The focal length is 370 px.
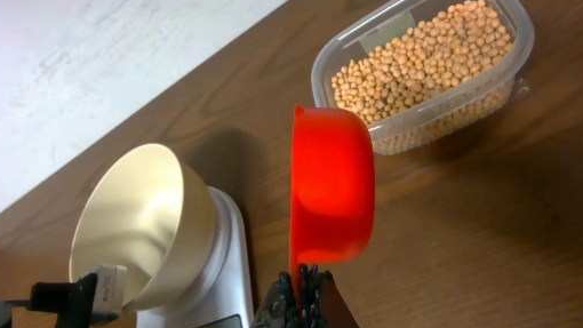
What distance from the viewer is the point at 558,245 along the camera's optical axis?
240 mm

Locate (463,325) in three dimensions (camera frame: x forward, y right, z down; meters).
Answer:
(0.250, 0.119, 0.111)

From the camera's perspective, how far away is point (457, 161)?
301mm

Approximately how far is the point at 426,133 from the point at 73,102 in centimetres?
56.7

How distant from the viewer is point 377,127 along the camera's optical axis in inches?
10.58

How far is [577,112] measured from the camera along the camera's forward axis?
10.52 inches

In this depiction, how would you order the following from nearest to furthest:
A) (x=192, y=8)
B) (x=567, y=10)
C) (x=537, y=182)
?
(x=537, y=182)
(x=567, y=10)
(x=192, y=8)

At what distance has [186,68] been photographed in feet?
1.949

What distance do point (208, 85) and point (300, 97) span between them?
18.5 cm

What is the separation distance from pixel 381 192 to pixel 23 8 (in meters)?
0.508

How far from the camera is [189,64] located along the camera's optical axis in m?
0.588

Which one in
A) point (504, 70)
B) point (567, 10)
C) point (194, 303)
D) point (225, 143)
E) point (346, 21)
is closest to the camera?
point (504, 70)

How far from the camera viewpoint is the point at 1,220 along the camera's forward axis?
0.808 meters

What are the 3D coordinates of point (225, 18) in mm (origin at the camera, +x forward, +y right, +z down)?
(539, -95, -209)

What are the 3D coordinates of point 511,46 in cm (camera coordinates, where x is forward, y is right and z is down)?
(25.3, 14.9, -8.0)

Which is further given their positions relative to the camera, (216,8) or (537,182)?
(216,8)

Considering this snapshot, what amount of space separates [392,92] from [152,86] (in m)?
0.444

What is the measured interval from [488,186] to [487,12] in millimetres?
130

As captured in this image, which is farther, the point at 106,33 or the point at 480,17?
the point at 106,33

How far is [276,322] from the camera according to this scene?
0.250ft

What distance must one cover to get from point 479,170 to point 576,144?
64 millimetres

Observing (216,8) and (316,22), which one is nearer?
(316,22)

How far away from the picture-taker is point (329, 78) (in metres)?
0.335
